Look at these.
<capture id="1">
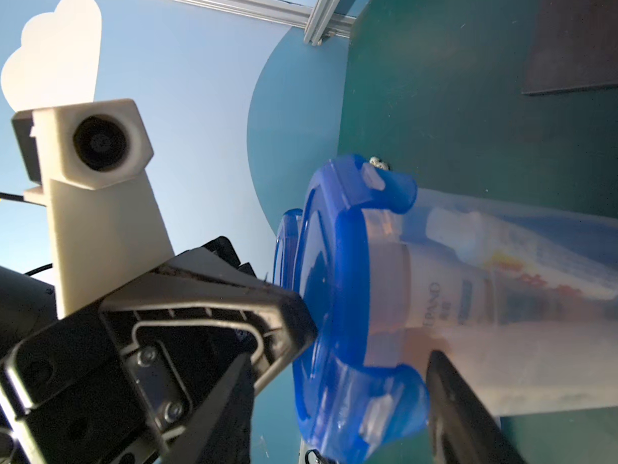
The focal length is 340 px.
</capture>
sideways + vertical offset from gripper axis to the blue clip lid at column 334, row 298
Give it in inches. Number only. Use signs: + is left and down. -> 0.0, -0.7
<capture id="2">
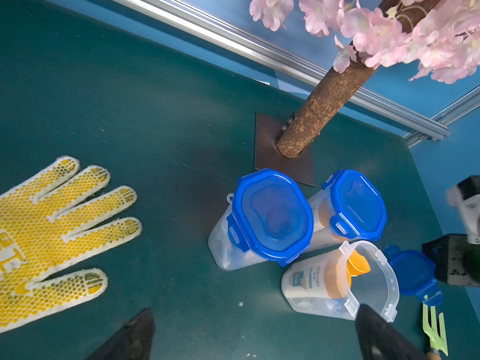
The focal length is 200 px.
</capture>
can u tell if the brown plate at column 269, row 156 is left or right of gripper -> right
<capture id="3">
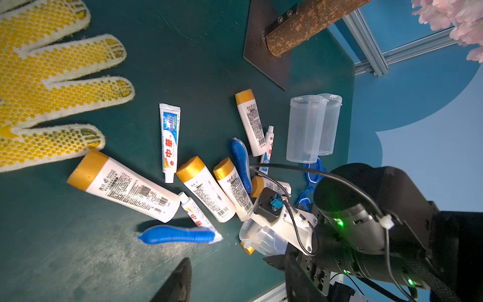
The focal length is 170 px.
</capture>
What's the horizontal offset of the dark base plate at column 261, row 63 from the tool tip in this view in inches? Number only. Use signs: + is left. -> -2.0
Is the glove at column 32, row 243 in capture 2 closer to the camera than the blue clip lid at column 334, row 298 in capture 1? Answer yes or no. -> No
